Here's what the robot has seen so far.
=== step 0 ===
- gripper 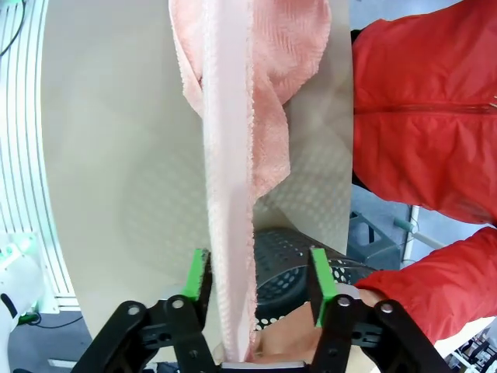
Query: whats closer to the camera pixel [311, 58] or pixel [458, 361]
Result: pixel [311, 58]
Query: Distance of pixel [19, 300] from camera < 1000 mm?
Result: yep
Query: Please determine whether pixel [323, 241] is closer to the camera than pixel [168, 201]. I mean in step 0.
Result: nope
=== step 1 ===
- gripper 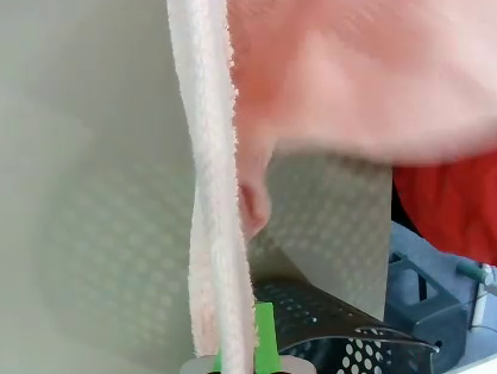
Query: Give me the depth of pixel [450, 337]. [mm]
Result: 1257
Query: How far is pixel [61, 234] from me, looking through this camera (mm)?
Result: 458
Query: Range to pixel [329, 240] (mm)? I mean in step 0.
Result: 587
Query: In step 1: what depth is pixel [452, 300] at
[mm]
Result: 1276
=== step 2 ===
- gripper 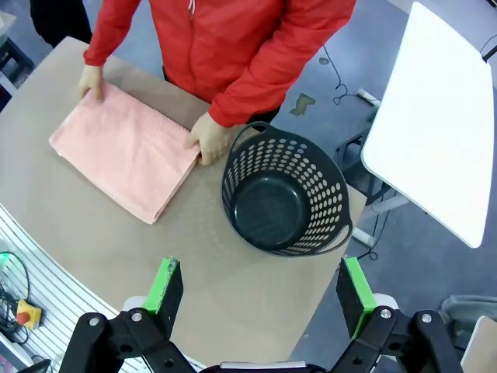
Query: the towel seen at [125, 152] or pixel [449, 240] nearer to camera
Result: towel seen at [125, 152]
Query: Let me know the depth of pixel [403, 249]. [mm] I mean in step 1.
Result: 1667
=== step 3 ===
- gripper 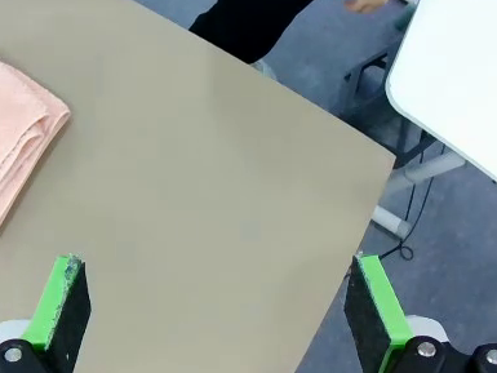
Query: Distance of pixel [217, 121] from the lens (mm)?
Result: 723
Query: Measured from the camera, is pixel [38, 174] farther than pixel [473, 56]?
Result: nope
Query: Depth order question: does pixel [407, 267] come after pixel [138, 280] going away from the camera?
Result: yep
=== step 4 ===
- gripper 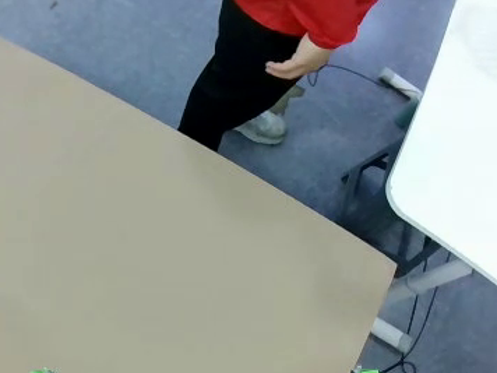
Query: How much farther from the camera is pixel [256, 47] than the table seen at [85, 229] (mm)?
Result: 233
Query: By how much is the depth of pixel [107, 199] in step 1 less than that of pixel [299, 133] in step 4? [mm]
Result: 1433
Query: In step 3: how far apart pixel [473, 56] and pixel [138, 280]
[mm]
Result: 780
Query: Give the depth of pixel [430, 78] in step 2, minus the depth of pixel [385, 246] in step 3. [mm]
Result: -777
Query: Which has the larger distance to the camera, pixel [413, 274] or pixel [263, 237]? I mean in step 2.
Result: pixel [413, 274]
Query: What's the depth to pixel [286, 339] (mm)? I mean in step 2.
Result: 631
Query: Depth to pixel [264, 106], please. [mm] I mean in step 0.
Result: 387
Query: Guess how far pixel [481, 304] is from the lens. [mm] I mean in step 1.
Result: 1801
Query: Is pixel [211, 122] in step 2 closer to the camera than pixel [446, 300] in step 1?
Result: yep
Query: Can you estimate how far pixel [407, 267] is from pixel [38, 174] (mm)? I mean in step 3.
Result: 1458
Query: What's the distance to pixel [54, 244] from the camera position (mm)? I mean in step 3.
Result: 638
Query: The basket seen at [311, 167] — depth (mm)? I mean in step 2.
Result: 614
